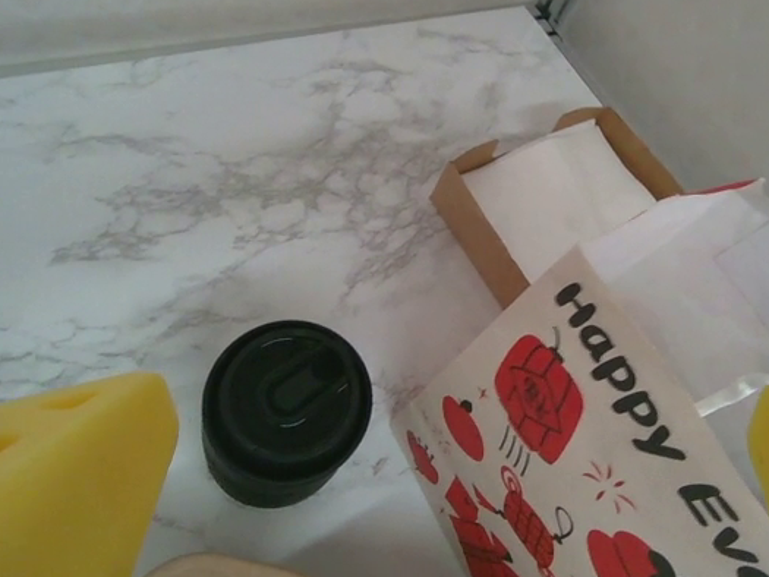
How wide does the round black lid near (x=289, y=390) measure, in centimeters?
I'd estimate 8.6 centimeters.

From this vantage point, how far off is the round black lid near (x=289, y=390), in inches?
About 11.7 inches from the camera.

